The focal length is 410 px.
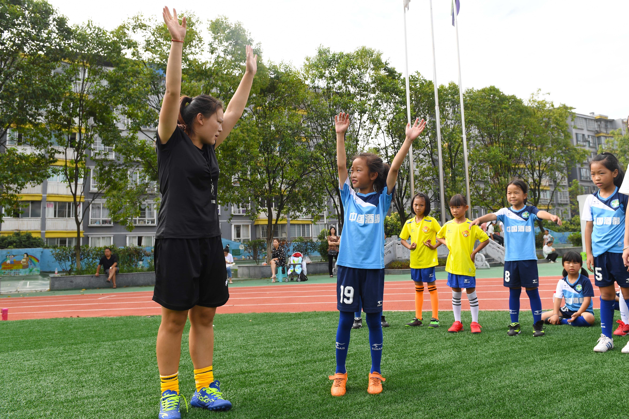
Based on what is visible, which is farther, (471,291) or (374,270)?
(471,291)

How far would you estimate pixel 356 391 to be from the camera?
9.66ft

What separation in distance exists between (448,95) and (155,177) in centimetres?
1770

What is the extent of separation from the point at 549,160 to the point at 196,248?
36020 millimetres

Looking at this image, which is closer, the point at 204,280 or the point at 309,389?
the point at 204,280

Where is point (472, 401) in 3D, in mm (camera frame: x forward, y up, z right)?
(2645, -1233, 1020)

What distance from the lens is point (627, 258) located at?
3459mm

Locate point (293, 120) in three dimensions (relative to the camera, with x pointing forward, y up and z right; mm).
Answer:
(20547, 4446, -1049)

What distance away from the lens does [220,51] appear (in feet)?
59.5

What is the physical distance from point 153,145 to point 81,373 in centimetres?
1550

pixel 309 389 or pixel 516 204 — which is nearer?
pixel 309 389

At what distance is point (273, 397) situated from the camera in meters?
2.83

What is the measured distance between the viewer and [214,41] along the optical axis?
59.2 ft

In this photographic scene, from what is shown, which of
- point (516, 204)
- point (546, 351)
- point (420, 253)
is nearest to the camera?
point (546, 351)

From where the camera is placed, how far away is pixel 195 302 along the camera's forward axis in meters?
2.47

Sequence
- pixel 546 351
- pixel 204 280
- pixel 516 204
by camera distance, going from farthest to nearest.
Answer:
pixel 516 204, pixel 546 351, pixel 204 280

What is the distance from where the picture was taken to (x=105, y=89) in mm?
16625

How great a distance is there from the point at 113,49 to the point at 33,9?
2901 mm

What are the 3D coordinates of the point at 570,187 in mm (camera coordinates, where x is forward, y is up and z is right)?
(48906, 2679, 30482)

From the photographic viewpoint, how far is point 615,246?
3.96 metres

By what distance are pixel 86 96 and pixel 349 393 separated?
17847mm

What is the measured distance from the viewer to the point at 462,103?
67.3 ft

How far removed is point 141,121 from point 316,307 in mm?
11735
